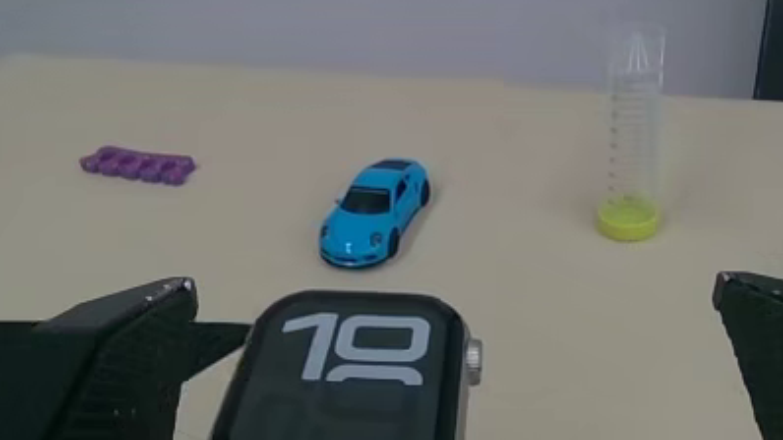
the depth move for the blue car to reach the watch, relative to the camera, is closer
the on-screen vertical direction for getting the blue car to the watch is down
